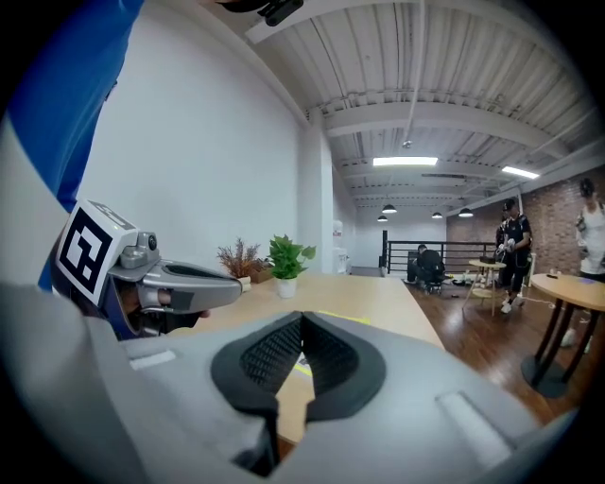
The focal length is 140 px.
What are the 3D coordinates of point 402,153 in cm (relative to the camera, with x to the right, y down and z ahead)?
(222.0, -202.4, 258.0)

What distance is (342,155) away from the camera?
10.013ft

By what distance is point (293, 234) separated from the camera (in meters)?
1.59

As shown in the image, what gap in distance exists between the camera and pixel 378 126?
5.150ft

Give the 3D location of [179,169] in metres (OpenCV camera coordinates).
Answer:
(-0.616, -0.356, 0.520)

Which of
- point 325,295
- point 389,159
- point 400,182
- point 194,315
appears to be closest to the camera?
point 194,315

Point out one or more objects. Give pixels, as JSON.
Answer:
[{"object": "book", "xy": [345, 319]}]

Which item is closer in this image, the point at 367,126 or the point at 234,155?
the point at 234,155

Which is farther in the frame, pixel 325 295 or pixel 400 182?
pixel 400 182

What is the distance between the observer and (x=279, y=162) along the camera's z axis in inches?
50.93

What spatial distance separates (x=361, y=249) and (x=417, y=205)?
283.3 cm

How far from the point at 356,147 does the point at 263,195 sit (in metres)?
2.74

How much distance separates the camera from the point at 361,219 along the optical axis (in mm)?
5430

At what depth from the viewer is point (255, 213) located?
1.05 metres

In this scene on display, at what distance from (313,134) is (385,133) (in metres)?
1.56

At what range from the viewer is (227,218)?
819 mm

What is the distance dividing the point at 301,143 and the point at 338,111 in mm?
905

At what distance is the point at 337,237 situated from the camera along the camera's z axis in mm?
2400
